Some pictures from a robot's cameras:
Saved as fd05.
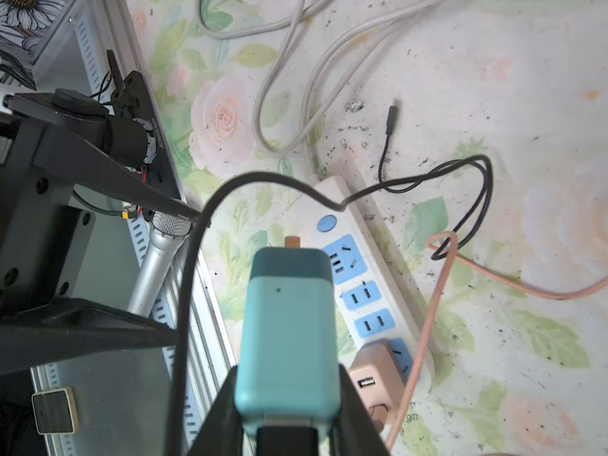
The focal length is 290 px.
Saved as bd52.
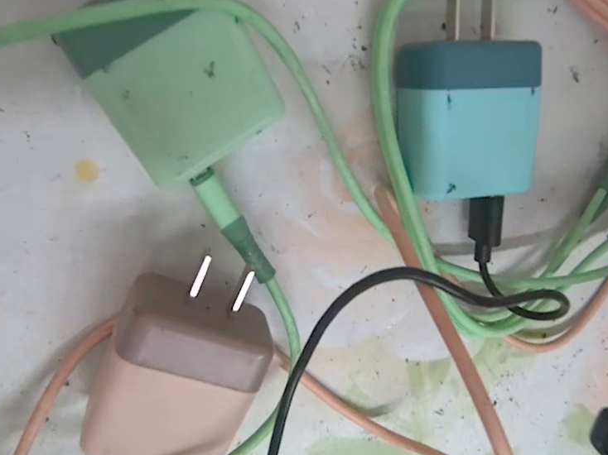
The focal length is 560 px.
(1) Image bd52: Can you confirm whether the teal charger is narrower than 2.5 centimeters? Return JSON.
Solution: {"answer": false}
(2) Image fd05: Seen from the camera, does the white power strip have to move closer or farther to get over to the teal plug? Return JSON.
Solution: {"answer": "closer"}
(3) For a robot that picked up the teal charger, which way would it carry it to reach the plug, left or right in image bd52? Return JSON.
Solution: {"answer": "left"}
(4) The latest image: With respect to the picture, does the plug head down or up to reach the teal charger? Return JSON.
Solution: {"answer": "up"}
